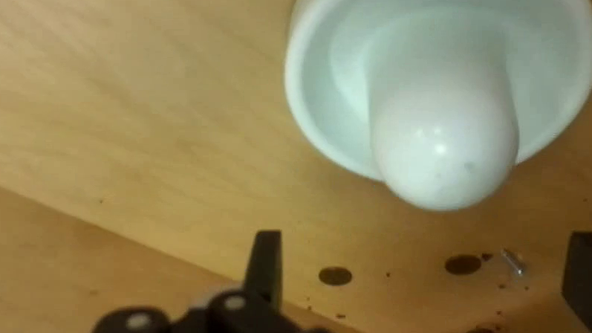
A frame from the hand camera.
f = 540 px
> Which object lies further away from the lens, the small screw near column 513, row 262 or the spot at column 5, row 331?
A. the small screw near column 513, row 262
B. the spot at column 5, row 331
A
> Ranking the spot at column 167, row 23 and the spot at column 290, row 327 by distance from the camera, which comes out farther?
A. the spot at column 290, row 327
B. the spot at column 167, row 23
B
> Please identify which of the spot at column 119, row 30 and the spot at column 296, row 308 is nearest the camera.
A. the spot at column 119, row 30
B. the spot at column 296, row 308
A
> Find the distance between the spot at column 549, row 311 and the camera.
A. 62.3 cm
B. 16.4 cm
C. 31.9 cm
C
> Need depth of the spot at column 474, row 275 from the camera.
A. 48.0 cm
B. 29.7 cm
B
> What is the true 3D distance from the spot at column 167, row 23 to the small screw near column 513, row 262?
A. 12.2 cm
B. 20.7 cm
B
